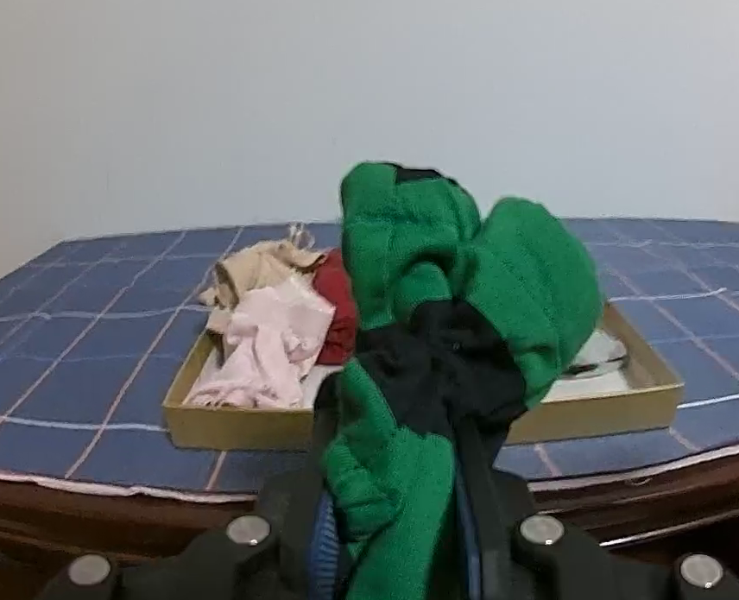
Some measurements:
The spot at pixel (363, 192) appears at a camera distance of one hundred fourteen millimetres.
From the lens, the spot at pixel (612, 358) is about three hundred twenty millimetres away.
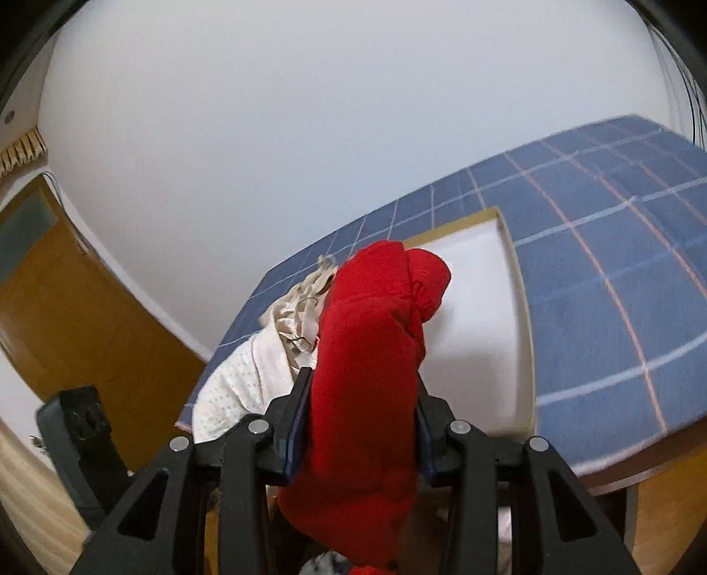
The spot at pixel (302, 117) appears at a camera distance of four hundred seventy-one millimetres.
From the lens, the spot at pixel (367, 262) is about one hundred twenty-five millimetres away.
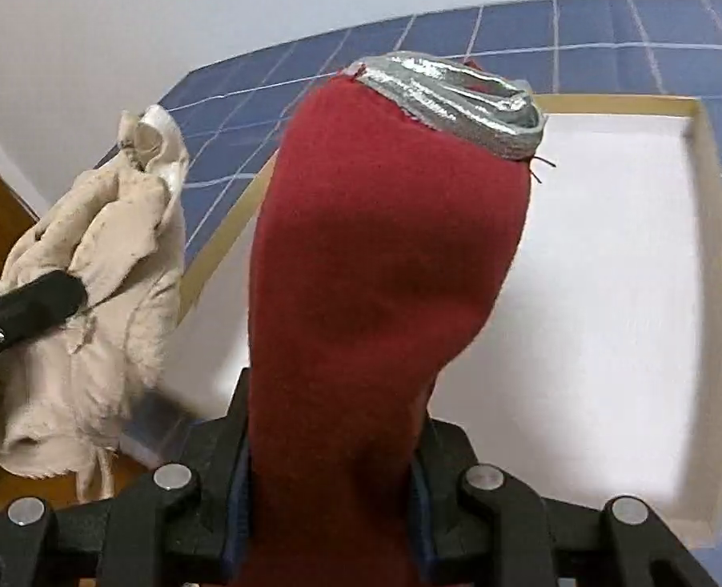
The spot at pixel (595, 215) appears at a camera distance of two hundred forty-nine millimetres.
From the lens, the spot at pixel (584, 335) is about two hundred twelve millimetres away.
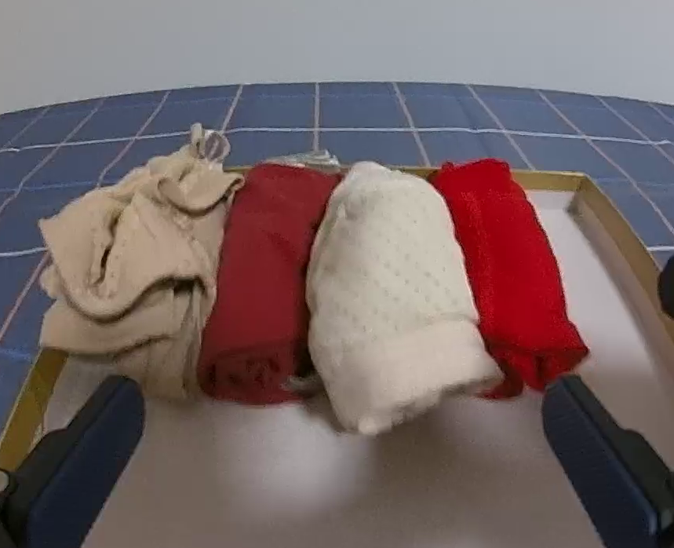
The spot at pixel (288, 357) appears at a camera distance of one hundred eighty-five millimetres.
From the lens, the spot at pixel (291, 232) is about two hundred twelve millimetres away.
